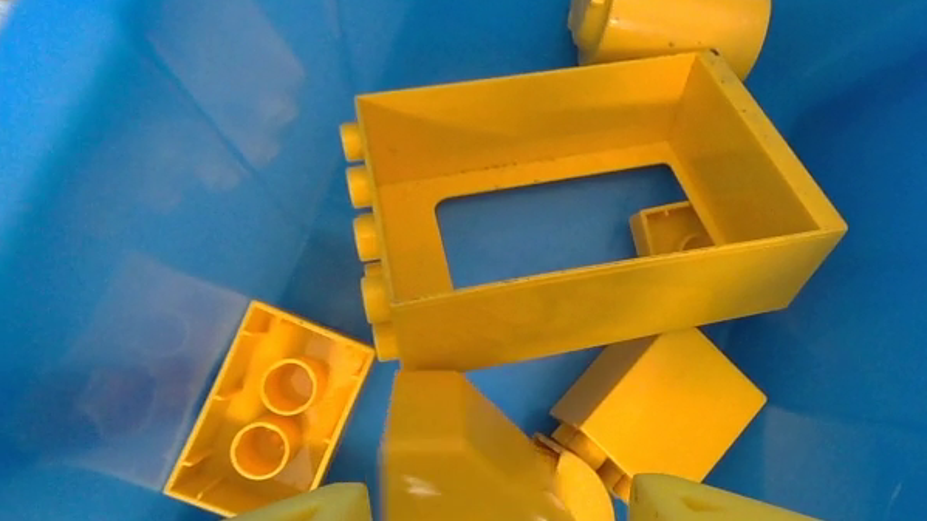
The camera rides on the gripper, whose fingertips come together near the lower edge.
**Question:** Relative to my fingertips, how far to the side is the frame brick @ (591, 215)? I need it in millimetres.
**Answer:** right by 29

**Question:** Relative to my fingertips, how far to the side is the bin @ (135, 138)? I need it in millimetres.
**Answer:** left by 44

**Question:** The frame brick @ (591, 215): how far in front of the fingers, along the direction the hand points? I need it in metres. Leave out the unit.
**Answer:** 0.102

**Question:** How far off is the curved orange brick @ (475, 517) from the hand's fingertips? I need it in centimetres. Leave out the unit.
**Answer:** 0.4

